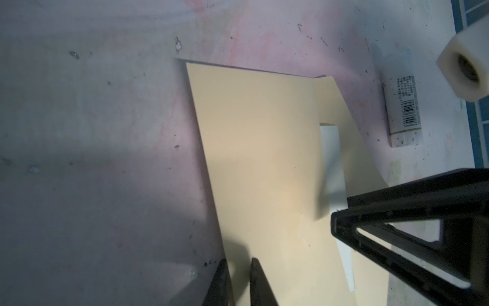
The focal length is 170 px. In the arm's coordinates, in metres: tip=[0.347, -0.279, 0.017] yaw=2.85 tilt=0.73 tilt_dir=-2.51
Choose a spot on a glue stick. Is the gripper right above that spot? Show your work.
Glue stick: pixel (402, 111)
Going straight down, the gripper lands at: (233, 264)
Offset right in the picture ≈ 0.194 m
Offset up in the picture ≈ 0.115 m
Picture right, in the arm's axes = (cos(yaw), sin(yaw)) = (cos(2.85), sin(2.85)) = (-0.958, 0.287)
Picture up, in the arm's axes = (-sin(yaw), cos(yaw)) = (-0.287, -0.958)
Move = offset right * picture right + offset up * picture up = 0.194 * (-0.958, 0.287) + 0.115 * (-0.287, -0.958) = (-0.219, -0.054) m
Target = tip + move = (0.347, -0.279) + (-0.219, -0.054) = (0.128, -0.333) m
Length of the move = sqrt((-0.219)^2 + (-0.054)^2) = 0.226 m
Lined up (within 0.02 m)? 0.226 >= 0.02, so no
